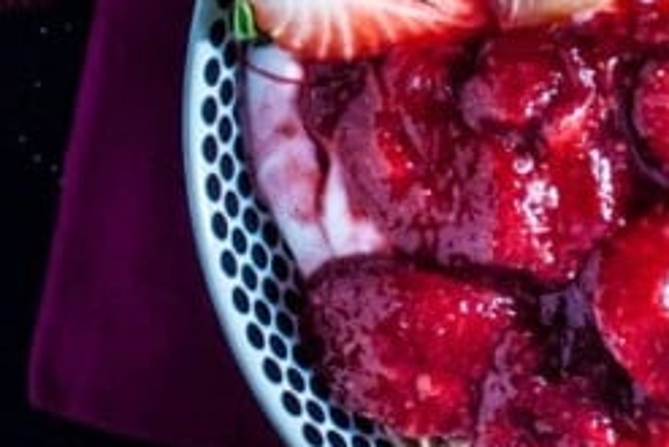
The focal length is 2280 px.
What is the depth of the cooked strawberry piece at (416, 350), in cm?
32.4
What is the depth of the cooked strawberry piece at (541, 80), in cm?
31.6
